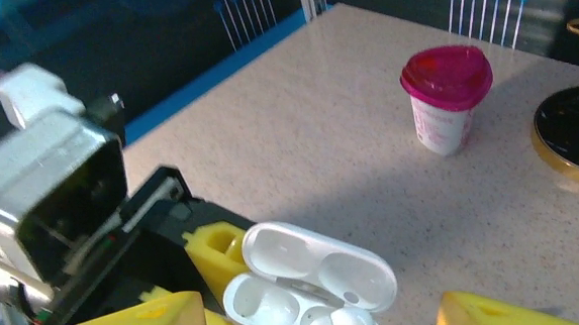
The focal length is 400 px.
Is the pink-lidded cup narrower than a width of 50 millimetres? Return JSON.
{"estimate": false}

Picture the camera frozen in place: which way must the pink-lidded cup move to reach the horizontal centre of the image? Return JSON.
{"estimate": "left"}

